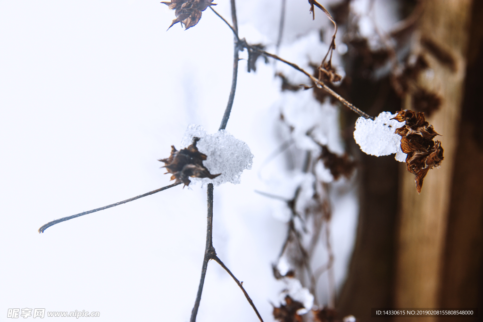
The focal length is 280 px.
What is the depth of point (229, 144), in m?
0.074
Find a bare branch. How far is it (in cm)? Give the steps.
Location: (104, 207)
Opposite edges: (38, 228), (181, 182)
Span in pixels = √((181 - 38)² + (228 - 182)²) = 150 px
Physical span ≈ 3.6 cm
Distance = focal length × physical span / span in pixels = 280 × 3.6 / 150 = 6.7 cm
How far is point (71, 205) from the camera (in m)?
0.080
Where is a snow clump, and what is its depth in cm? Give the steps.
Location: (220, 154)
Opposite edges: (186, 129), (242, 171)
Span in pixels = √((242 - 186)² + (171 - 129)²) = 70 px
Physical span ≈ 1.8 cm
Distance = focal length × physical span / span in pixels = 280 × 1.8 / 70 = 7.2 cm
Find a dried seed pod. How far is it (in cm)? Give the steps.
Location: (419, 144)
Opposite edges: (408, 109), (420, 192)
Span in pixels = √((420 - 408)² + (192 - 109)²) = 84 px
Physical span ≈ 2.2 cm
Distance = focal length × physical span / span in pixels = 280 × 2.2 / 84 = 7.3 cm
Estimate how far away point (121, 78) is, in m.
0.083
